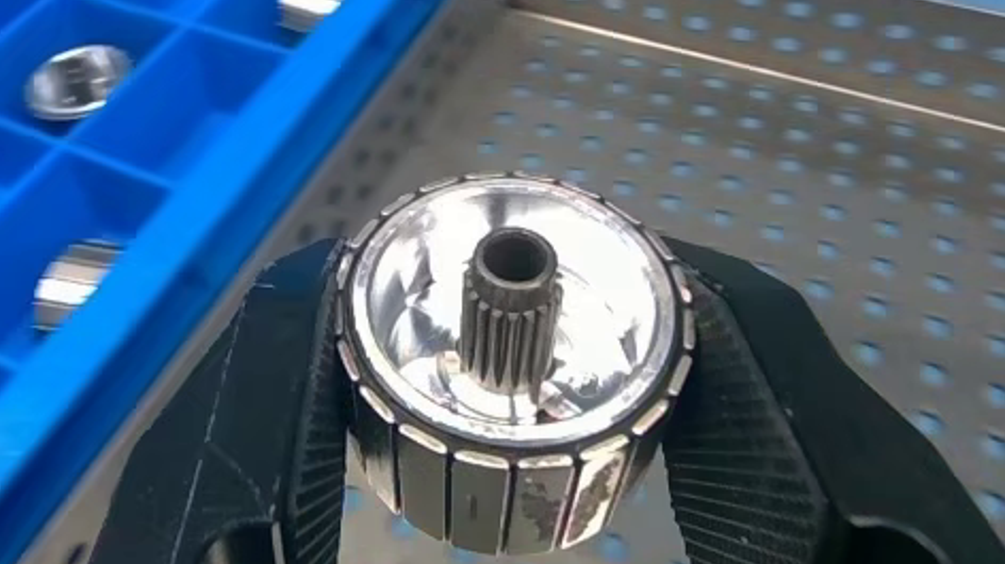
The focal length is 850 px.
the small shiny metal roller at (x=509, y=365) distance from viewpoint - 7.7 centimetres.
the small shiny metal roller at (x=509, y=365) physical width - 3.2 centimetres.
